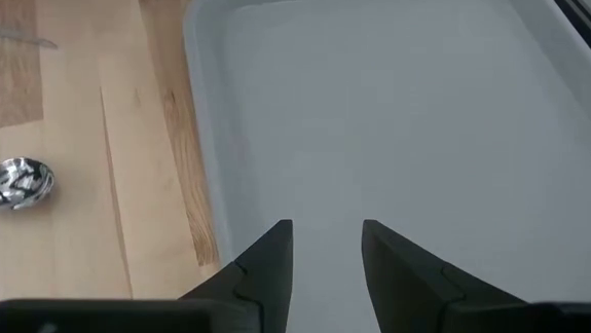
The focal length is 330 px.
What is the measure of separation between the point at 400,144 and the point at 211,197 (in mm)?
157

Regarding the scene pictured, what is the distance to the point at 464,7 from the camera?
0.35 m

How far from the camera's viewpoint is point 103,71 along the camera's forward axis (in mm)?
278

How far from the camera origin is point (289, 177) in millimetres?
255

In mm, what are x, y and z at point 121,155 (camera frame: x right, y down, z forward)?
(-130, -8, 249)

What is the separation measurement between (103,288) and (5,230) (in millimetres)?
79

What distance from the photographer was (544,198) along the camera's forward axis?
0.27 metres

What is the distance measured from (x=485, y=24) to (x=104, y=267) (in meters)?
0.41

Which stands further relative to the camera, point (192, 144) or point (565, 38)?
point (565, 38)

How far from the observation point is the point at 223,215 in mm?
223

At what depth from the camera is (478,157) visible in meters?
0.28

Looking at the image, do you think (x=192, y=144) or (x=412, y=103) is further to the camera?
(x=412, y=103)

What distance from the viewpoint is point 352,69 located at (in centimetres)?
30.2

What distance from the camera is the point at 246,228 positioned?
0.768 feet

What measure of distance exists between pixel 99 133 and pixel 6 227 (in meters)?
0.09

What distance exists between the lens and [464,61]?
32.0 cm

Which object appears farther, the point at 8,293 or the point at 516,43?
the point at 516,43

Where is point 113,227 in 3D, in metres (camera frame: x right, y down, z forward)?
(-0.124, 0.042, 0.227)

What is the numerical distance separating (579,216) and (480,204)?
0.274 feet

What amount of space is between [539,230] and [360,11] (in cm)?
24.9

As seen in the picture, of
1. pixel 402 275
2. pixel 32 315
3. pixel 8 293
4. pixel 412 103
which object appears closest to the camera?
pixel 32 315

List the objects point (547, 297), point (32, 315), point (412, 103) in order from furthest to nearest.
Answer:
point (412, 103), point (547, 297), point (32, 315)

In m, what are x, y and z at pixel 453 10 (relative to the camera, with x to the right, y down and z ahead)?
(0.164, -0.161, 0.347)
